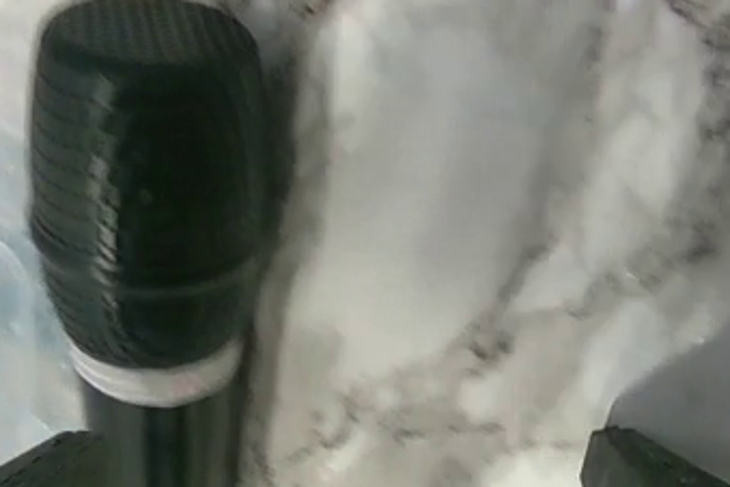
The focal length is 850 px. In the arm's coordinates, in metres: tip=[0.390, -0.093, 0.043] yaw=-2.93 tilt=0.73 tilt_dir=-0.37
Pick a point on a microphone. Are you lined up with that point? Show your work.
Microphone: pixel (153, 216)
Spot straight below the gripper: (439, 382)
Error right in the image ~ -0.033 m
Error up in the image ~ 0.039 m
Image right, in the arm's axes = (cos(yaw), sin(yaw)) = (cos(-2.93), sin(-2.93)) = (-0.978, -0.210)
Image up, in the arm's axes = (-sin(yaw), cos(yaw)) = (0.210, -0.978)
Move = error right * image right + error up * image up = -0.033 * (-0.978, -0.210) + 0.039 * (0.210, -0.978) = (0.040, -0.031) m
New position = tip + move = (0.390, -0.093) + (0.040, -0.031) = (0.430, -0.124) m
Distance to move = sqrt(0.040**2 + (-0.031)**2) = 0.051 m
Lined up (within 0.02 m)? 0.051 >= 0.02, so no
